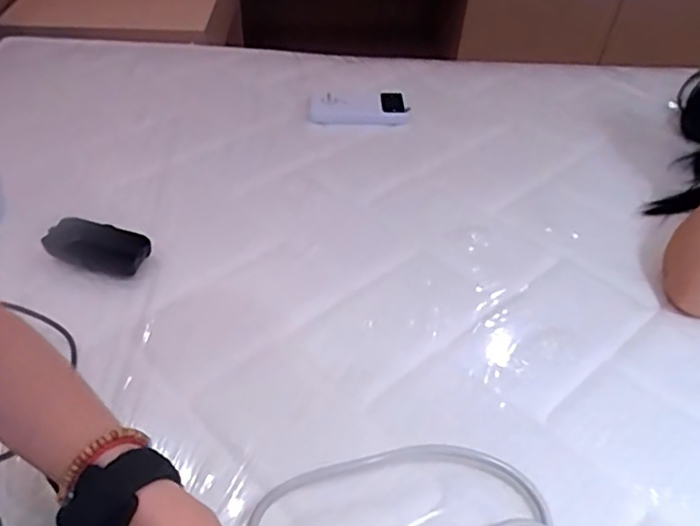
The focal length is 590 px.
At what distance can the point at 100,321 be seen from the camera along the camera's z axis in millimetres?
568

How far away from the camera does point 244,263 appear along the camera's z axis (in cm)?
65.7

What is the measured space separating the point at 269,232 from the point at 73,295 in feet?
0.734

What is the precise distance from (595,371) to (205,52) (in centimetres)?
86.6

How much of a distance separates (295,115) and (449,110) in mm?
242

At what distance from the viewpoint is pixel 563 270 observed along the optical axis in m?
0.667

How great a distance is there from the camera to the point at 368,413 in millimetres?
513

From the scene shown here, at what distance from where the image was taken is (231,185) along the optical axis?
2.470 ft

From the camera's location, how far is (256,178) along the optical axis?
2.499 ft

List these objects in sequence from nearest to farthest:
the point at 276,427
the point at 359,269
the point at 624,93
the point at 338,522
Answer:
the point at 338,522 < the point at 276,427 < the point at 359,269 < the point at 624,93

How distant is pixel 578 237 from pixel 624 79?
1.587 feet

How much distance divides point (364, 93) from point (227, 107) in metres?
0.220

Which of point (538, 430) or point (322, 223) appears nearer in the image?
point (538, 430)

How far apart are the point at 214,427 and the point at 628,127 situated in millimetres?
768

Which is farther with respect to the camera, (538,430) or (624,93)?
(624,93)

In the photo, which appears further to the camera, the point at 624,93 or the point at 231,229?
the point at 624,93

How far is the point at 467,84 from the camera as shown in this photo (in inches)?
40.09

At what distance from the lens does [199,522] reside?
29.4 centimetres

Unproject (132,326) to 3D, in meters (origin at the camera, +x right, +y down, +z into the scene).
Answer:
(-0.212, 0.062, 0.559)

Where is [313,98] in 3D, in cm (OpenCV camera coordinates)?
(-5.7, -25.7, 92.0)

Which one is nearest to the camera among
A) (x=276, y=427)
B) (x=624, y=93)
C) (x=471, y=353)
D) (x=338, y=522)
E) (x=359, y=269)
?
(x=338, y=522)

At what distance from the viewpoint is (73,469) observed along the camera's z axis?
0.297 meters

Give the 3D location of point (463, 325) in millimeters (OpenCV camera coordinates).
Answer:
(109, 60, 578)
